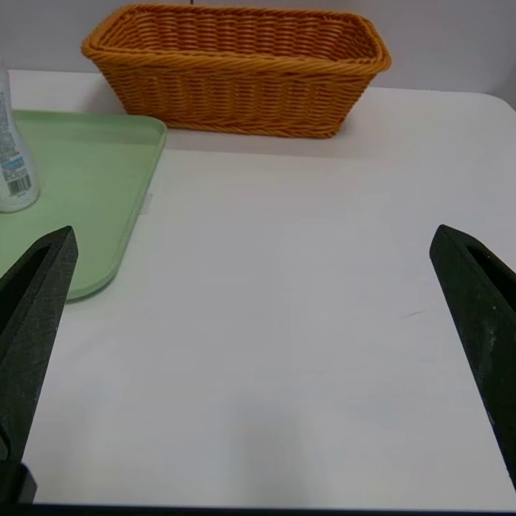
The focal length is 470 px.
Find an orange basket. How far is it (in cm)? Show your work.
Location: (248, 70)
Edges: (95, 64), (374, 76)
Apparent size = √((374 - 95)² + (76 - 64)²) = 279 px
Physical size ≈ 25.5 cm
Distance = focal length · physical size / apparent size = 470 · 25.5 / 279 = 43.0 cm
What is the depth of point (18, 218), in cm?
36.7
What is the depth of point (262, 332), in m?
0.28
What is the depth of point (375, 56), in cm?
42.6
